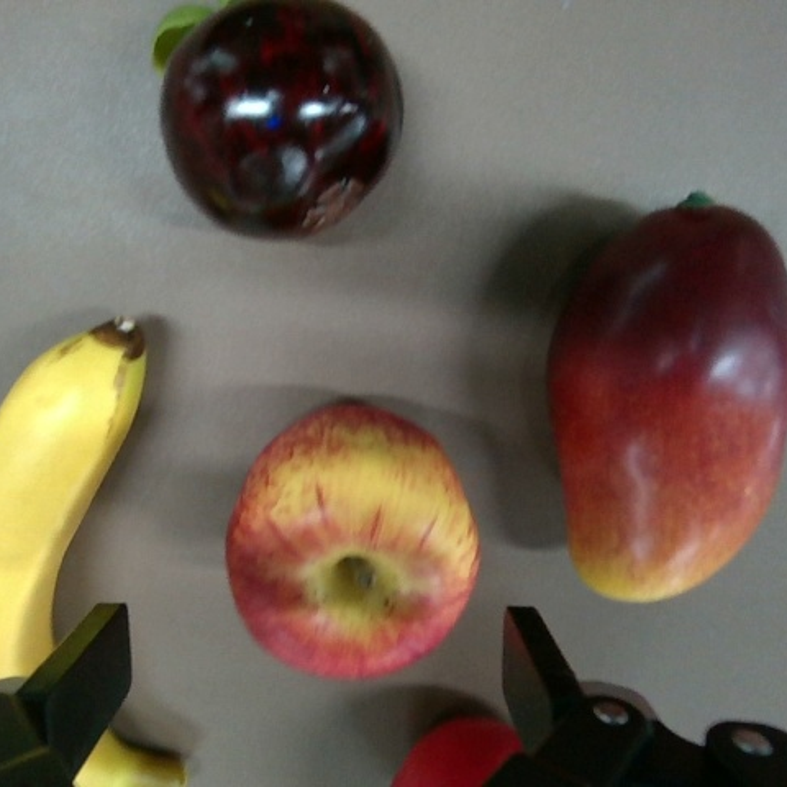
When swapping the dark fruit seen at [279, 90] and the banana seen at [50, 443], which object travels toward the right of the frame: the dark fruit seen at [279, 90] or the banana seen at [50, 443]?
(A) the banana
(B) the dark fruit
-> A
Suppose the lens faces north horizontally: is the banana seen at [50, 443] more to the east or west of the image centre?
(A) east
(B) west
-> B
